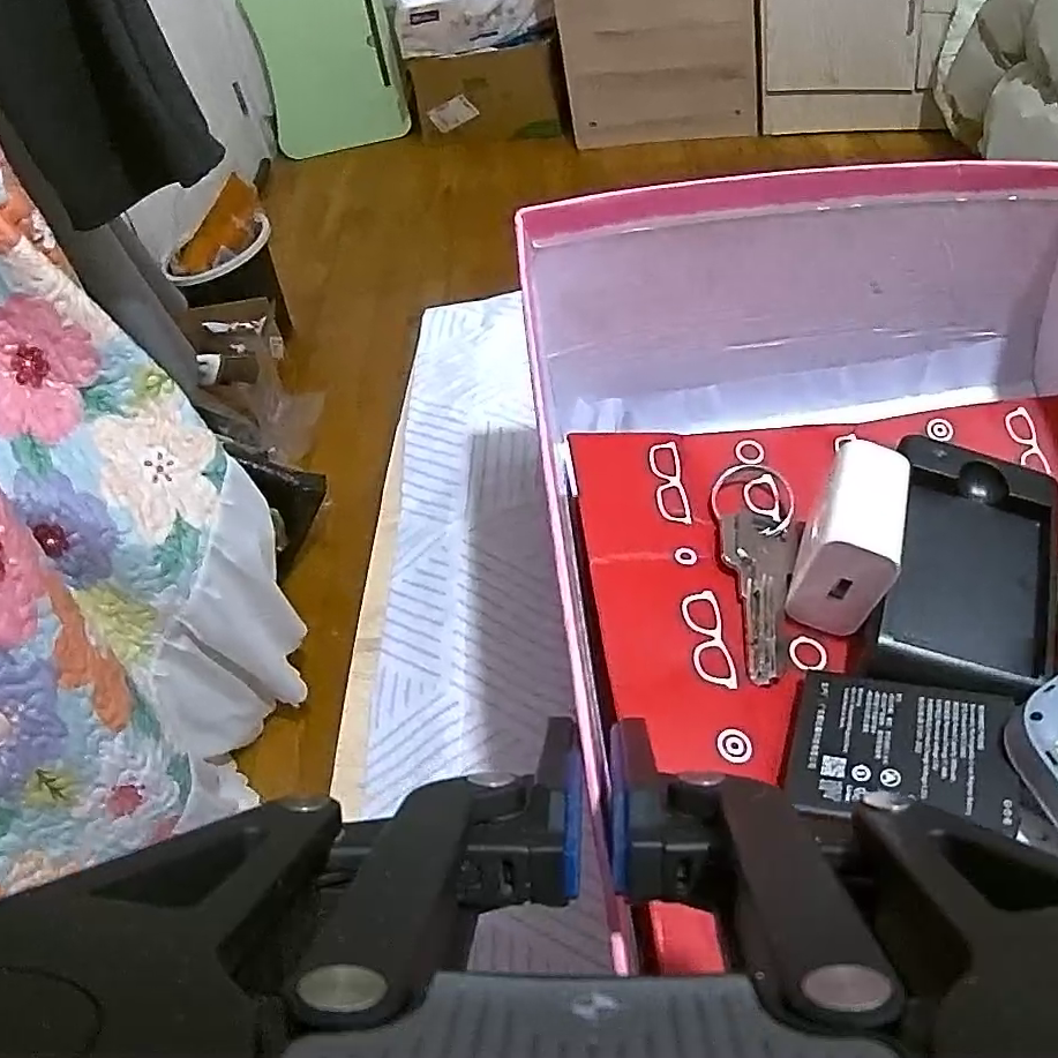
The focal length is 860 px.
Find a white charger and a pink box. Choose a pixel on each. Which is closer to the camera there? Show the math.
White charger: at (850, 552), depth ≈ 21.6 cm
Pink box: at (869, 291), depth ≈ 27.8 cm
Comparison: 21.6 < 27.8
Answer: white charger
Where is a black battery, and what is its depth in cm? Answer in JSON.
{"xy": [863, 734], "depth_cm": 21.1}
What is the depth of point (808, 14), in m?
1.63
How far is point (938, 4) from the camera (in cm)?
157.3
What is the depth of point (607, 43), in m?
1.71
